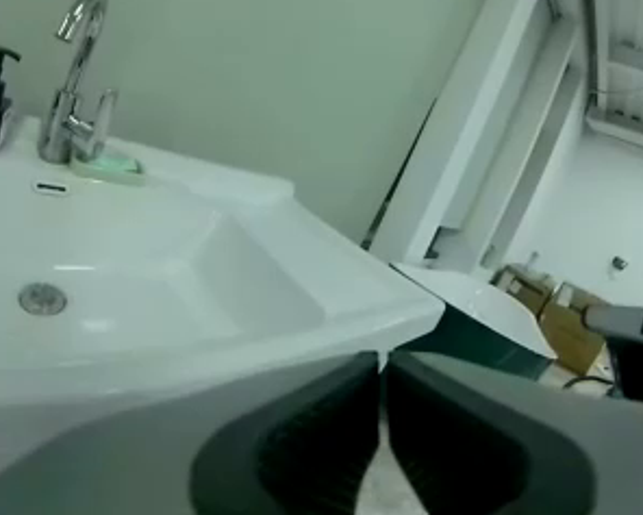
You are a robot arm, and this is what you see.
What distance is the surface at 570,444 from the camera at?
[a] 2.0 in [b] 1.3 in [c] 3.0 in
[a] 2.0 in
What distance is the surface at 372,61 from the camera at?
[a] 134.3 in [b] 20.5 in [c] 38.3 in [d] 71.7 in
[c] 38.3 in
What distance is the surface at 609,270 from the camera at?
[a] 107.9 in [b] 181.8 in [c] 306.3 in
[a] 107.9 in
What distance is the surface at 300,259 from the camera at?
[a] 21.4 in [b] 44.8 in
[a] 21.4 in
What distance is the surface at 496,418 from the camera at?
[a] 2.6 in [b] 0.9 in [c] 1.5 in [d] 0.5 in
[a] 2.6 in
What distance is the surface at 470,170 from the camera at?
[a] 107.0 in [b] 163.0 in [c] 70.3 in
[c] 70.3 in
